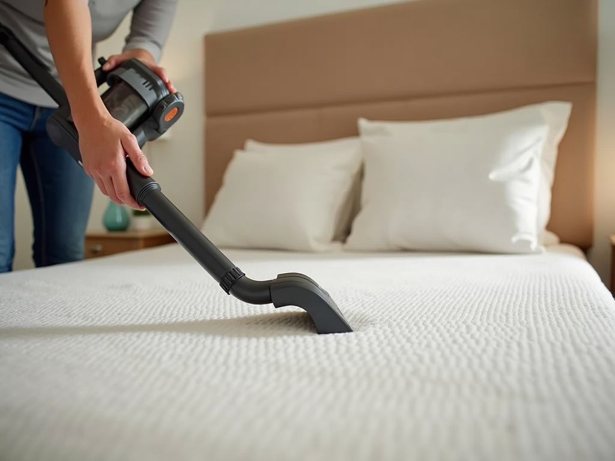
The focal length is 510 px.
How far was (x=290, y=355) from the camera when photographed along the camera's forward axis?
0.56 m

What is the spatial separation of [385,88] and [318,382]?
6.12 ft

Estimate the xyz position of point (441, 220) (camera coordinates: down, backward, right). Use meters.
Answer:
(-0.03, -1.58, 0.41)

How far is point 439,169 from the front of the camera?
1.64 m

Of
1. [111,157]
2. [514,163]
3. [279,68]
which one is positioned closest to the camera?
[111,157]

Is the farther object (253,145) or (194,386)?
(253,145)

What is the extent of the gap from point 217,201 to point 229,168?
183 mm

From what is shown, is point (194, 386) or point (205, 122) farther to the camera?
point (205, 122)

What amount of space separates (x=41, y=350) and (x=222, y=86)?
2.10 meters

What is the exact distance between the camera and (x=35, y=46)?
1.28 m

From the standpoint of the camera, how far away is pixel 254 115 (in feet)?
7.98

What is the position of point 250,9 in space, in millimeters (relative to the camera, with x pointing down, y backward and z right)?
(-1097, -2547, -281)

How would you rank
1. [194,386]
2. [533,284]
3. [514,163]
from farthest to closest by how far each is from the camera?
[514,163] → [533,284] → [194,386]

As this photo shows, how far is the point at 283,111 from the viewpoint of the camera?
2.38 meters

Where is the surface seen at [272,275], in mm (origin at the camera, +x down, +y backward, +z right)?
(105, -1187, -80)

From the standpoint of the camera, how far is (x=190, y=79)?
2678 millimetres

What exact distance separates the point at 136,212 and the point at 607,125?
214 centimetres

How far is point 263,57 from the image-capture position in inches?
94.4

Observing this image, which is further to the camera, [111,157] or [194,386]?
[111,157]

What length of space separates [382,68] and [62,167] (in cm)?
134

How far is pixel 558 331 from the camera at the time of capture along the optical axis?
2.08 feet

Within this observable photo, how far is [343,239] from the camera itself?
2.02 m

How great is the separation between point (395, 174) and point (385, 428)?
54.8 inches
